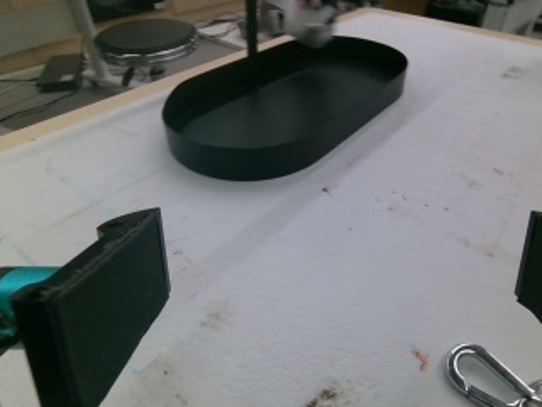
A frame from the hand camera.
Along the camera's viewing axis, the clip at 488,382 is 16.1 cm out.
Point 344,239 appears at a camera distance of 23.4 cm.
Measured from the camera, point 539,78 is 42.1 cm away.
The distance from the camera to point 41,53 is 213.8 cm.
